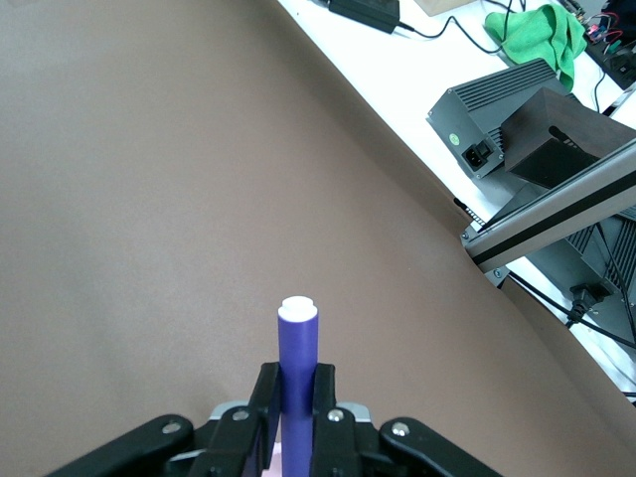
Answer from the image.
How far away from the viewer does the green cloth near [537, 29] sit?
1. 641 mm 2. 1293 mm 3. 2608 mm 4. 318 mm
1

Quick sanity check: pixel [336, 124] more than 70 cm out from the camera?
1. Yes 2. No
2

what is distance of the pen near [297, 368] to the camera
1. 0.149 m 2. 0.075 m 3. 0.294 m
1

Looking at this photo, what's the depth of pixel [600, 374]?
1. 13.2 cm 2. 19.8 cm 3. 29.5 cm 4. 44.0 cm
4

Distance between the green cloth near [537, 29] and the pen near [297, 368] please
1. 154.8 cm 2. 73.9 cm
2

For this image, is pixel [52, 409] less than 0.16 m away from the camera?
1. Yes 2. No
2

